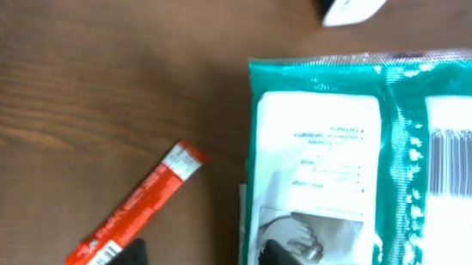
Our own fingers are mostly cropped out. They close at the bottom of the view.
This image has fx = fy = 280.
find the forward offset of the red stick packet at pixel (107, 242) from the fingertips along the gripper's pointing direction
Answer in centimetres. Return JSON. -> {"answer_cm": 11.7}
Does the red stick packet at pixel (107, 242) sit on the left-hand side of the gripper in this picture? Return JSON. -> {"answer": true}
